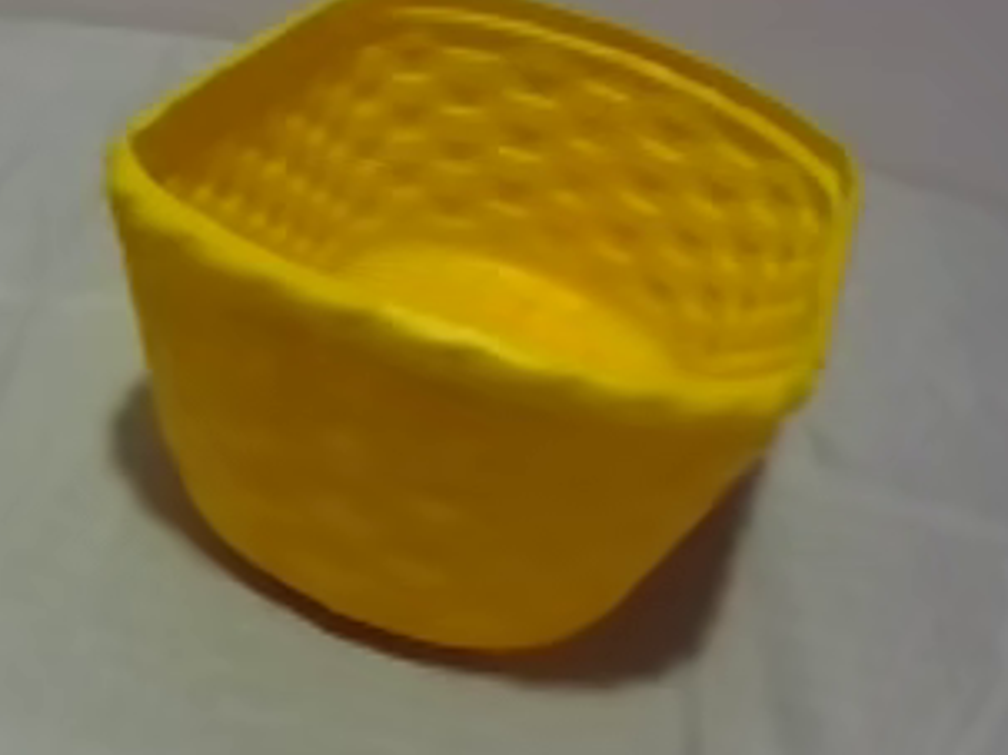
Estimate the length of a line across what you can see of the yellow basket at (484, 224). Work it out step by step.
Physical size ≈ 16.0 cm
Opposite edges: (116, 199), (778, 420)
Size in pixels = sqrt((778 - 116)^2 + (420 - 199)^2) = 698 px
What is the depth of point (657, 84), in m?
0.415
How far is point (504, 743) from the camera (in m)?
0.331
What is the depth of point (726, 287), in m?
0.424
